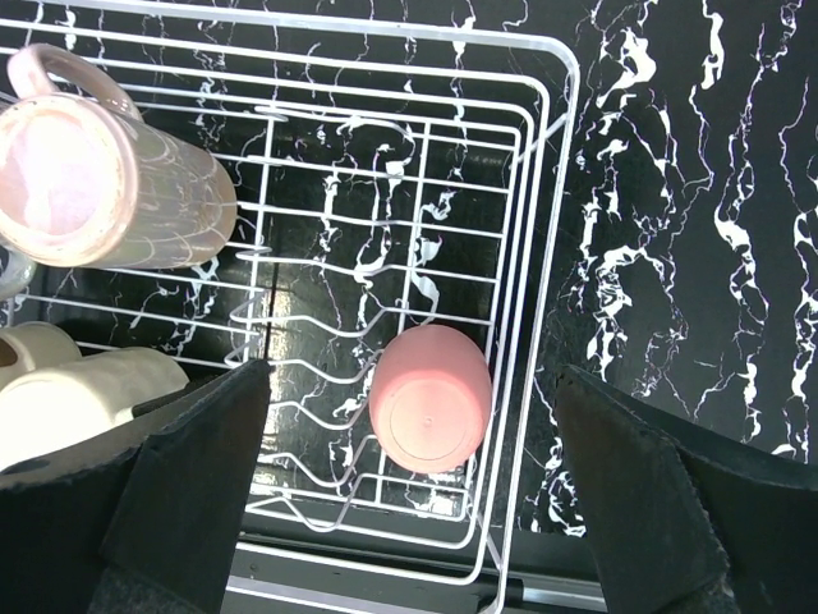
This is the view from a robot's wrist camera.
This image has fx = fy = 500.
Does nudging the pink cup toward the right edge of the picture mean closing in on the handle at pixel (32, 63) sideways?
No
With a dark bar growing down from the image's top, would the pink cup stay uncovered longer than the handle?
Yes
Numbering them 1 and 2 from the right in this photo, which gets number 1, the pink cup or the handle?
The pink cup
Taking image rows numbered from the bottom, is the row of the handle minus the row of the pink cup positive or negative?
Positive
